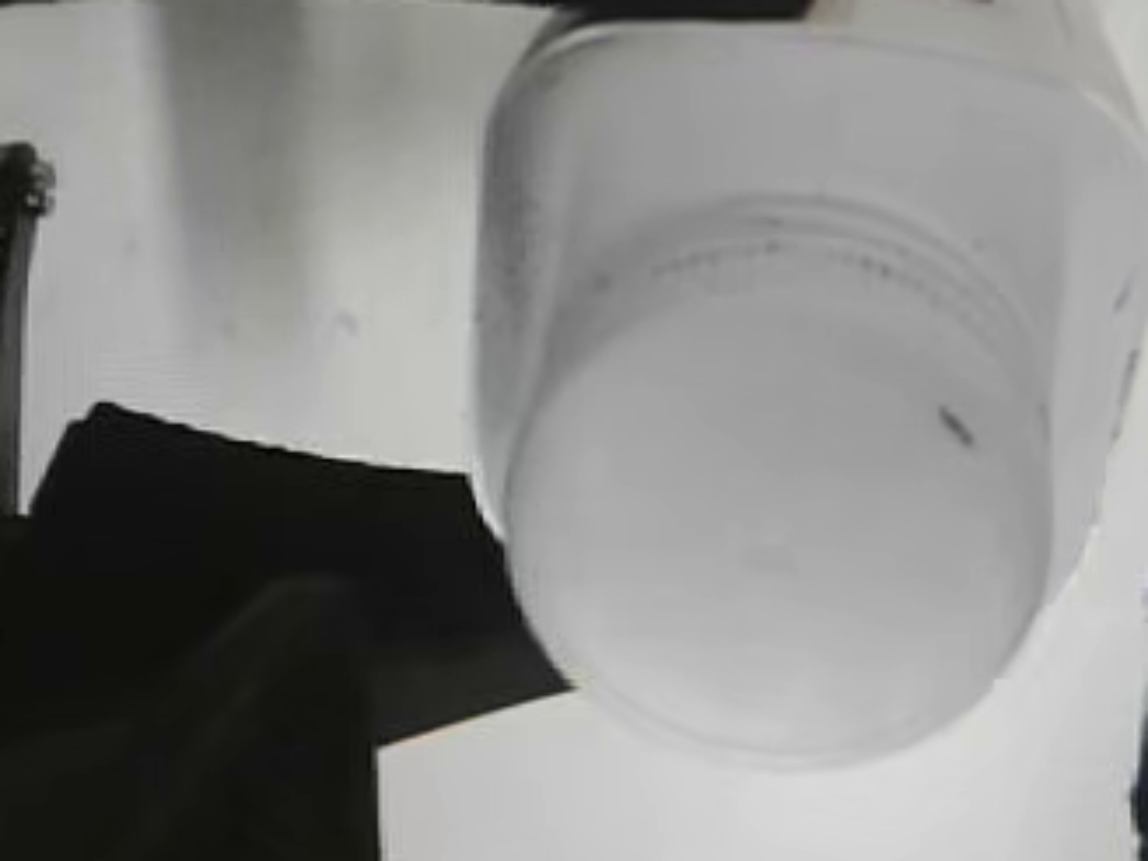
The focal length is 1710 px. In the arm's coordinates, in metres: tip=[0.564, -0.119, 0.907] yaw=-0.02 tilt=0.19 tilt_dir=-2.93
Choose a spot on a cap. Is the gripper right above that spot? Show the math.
Cap: at (775, 526)
Going straight down, the gripper lands at: (769, 664)
Offset right in the picture ≈ 0.001 m
Offset up in the picture ≈ 0.011 m
Picture right, in the arm's axes = (cos(yaw), sin(yaw)) = (cos(-0.02), sin(-0.02)) = (1.000, -0.020)
Picture up, in the arm's axes = (-sin(yaw), cos(yaw)) = (0.020, 1.000)
Move = offset right * picture right + offset up * picture up = 0.001 * (1.000, -0.020) + 0.011 * (0.020, 1.000) = (0.001, 0.011) m
Goal = tip + move = (0.564, -0.119) + (0.001, 0.011) = (0.565, -0.108) m
Length of the move = sqrt(0.001^2 + 0.011^2) = 0.011 m
Lined up (within 0.02 m)? 0.011 < 0.02, so yes
